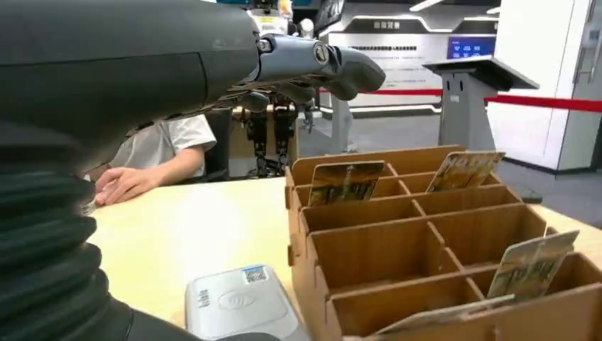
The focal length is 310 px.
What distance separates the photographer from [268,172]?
2280mm

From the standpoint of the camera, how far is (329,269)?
0.23 m

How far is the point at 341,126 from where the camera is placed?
3.04 meters

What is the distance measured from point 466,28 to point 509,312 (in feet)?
18.22

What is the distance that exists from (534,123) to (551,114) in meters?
0.16

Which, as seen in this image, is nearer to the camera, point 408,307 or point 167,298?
point 408,307

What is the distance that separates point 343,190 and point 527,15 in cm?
315.4

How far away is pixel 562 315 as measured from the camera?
19.6cm

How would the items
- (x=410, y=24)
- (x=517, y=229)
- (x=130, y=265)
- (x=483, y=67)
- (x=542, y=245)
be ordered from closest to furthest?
(x=542, y=245) → (x=517, y=229) → (x=130, y=265) → (x=483, y=67) → (x=410, y=24)

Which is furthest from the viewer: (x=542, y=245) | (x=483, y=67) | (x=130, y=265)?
(x=483, y=67)

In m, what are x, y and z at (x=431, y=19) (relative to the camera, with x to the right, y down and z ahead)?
(1.922, -2.350, 4.637)

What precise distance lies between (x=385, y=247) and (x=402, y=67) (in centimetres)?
504.2

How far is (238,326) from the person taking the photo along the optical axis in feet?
0.76

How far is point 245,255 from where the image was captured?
1.218ft

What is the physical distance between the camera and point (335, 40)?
14.833 feet

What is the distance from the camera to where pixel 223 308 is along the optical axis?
24.8cm

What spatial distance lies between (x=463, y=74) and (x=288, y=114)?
104.7cm

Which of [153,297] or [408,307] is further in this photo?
[153,297]

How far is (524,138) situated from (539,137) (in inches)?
5.13

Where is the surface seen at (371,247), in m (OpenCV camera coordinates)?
(0.050, 0.058, 0.234)

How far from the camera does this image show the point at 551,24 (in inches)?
90.14

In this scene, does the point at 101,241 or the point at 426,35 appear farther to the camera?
the point at 426,35

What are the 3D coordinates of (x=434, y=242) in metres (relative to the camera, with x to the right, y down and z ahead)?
(0.098, 0.054, 0.231)
